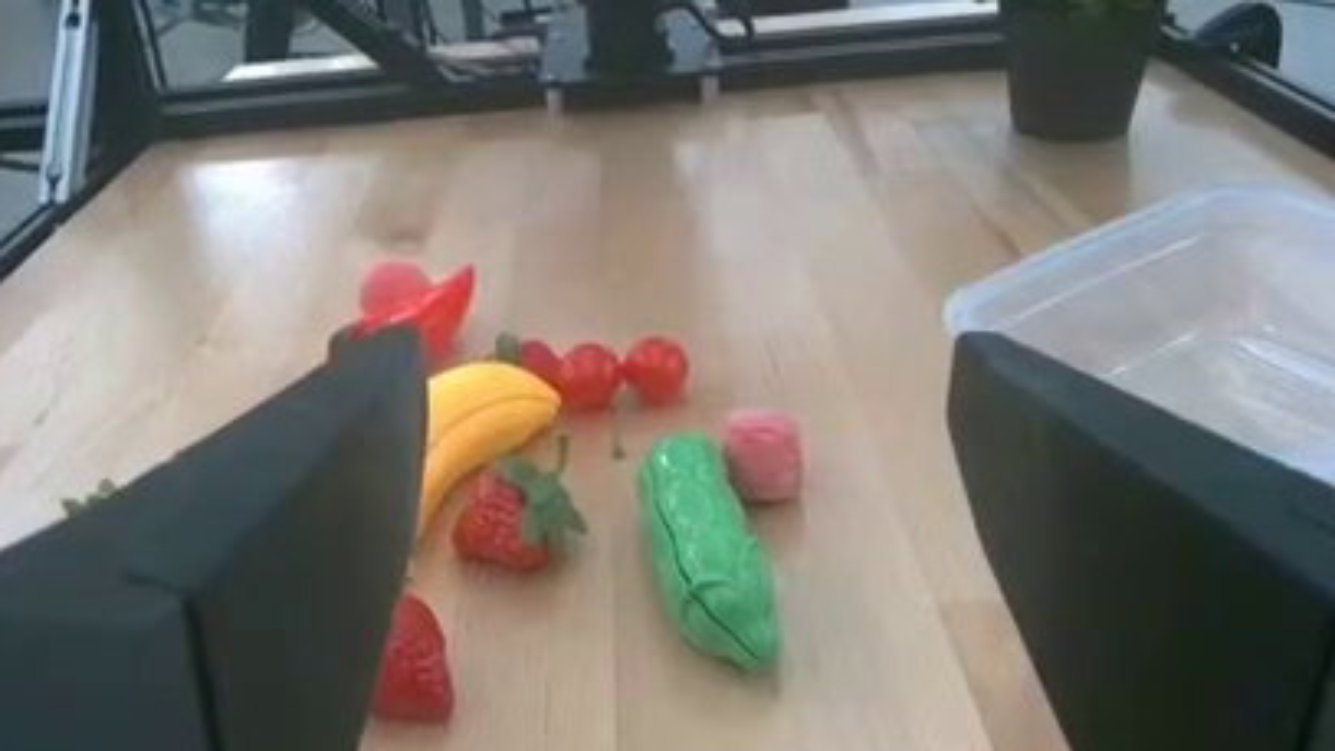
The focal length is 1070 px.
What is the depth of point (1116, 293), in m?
0.395
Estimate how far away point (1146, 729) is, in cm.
7.7
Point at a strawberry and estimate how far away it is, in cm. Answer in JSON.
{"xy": [414, 683], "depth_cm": 28.4}
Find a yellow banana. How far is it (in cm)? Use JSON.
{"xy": [493, 405], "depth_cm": 38.3}
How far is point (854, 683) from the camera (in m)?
0.289
